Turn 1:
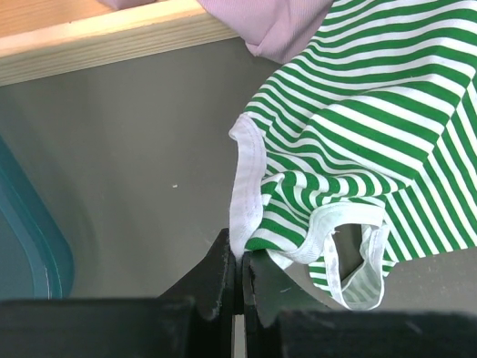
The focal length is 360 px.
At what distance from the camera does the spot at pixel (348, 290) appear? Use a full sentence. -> The range from the camera to the spot at pixel (348, 290) is 28.5 centimetres.
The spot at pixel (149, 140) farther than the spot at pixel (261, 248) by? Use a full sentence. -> The difference in camera distance, the spot at pixel (149, 140) minus the spot at pixel (261, 248), is 20.6 centimetres.
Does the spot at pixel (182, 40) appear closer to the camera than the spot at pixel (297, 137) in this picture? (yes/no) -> no
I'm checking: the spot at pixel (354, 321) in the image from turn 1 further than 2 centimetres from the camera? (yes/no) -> yes
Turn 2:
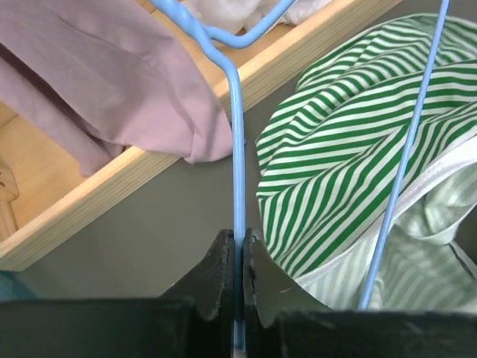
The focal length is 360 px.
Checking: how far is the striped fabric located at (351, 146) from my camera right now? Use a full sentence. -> The camera depth at the striped fabric located at (351, 146) is 30.6 centimetres.
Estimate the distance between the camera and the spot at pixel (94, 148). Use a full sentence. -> Along the camera's viewing axis, the spot at pixel (94, 148) is 40.4 centimetres out.
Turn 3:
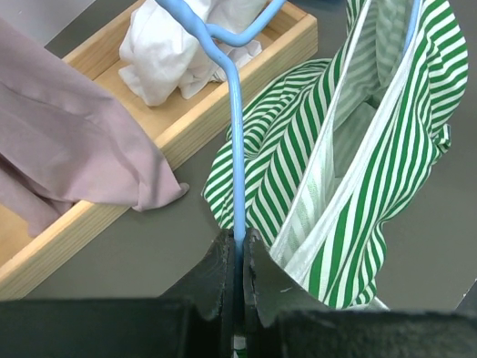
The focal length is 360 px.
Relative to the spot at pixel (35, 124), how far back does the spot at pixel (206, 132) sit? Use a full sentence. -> The spot at pixel (206, 132) is more remote from the camera than the spot at pixel (35, 124) by 12.3 centimetres.
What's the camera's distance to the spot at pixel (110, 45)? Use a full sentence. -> The spot at pixel (110, 45) appears at a camera distance of 52.7 centimetres.
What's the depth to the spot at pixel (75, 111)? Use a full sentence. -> The distance from the camera to the spot at pixel (75, 111) comes out to 33.6 centimetres.
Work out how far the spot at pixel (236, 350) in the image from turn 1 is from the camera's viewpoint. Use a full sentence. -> The distance between the lens and the spot at pixel (236, 350) in the image from turn 1 is 10.9 centimetres.
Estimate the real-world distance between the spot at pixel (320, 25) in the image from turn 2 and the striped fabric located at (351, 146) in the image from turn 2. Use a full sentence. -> A straight line from the spot at pixel (320, 25) in the image from turn 2 to the striped fabric located at (351, 146) in the image from turn 2 would be 13.8 centimetres long.
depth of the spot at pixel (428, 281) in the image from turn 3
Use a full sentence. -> Looking through the camera, the spot at pixel (428, 281) in the image from turn 3 is about 33.2 centimetres away.
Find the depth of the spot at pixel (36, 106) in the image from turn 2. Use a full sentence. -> Seen from the camera, the spot at pixel (36, 106) in the image from turn 2 lies at a depth of 34.8 centimetres.
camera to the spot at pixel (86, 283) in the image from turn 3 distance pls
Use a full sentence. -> Seen from the camera, the spot at pixel (86, 283) in the image from turn 3 lies at a depth of 40.8 centimetres.
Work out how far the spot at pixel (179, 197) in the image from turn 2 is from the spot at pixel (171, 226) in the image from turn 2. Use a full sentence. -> As the crow flies, the spot at pixel (179, 197) in the image from turn 2 to the spot at pixel (171, 226) in the image from turn 2 is 3.4 centimetres.
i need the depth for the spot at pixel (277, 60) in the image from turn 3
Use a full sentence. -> The depth of the spot at pixel (277, 60) in the image from turn 3 is 43.5 centimetres.
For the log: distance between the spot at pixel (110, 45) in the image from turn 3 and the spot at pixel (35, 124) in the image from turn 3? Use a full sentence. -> The Euclidean distance from the spot at pixel (110, 45) in the image from turn 3 to the spot at pixel (35, 124) in the image from turn 3 measures 25.8 centimetres.
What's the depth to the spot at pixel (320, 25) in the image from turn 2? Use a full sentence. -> As far as I can tell, the spot at pixel (320, 25) in the image from turn 2 is 36.0 centimetres from the camera.
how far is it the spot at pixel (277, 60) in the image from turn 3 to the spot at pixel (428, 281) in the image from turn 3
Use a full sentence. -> The distance of the spot at pixel (277, 60) in the image from turn 3 from the spot at pixel (428, 281) in the image from turn 3 is about 29.3 centimetres.
